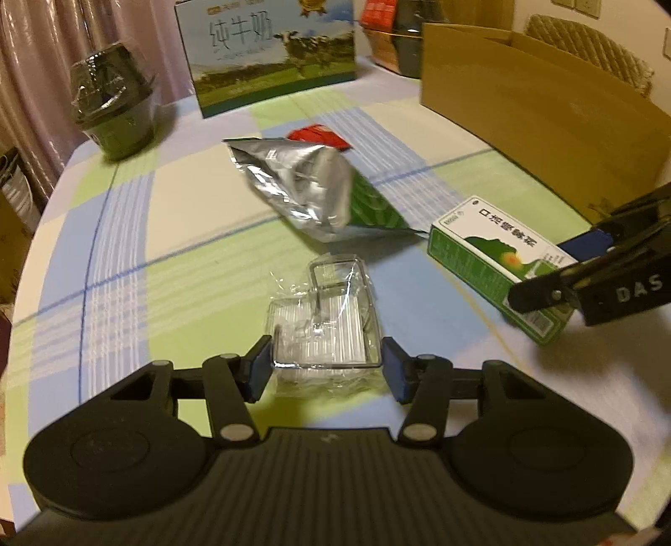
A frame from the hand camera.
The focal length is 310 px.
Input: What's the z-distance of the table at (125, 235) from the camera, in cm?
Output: I'd estimate 26.8 cm.
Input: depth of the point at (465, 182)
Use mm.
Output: Around 283 mm.
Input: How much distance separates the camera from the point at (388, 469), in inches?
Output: About 2.0 in from the camera.
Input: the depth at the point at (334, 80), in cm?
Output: About 46.9 cm.
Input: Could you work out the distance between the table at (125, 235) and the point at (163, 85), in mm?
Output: ~1212 mm
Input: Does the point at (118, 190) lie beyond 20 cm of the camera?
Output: yes
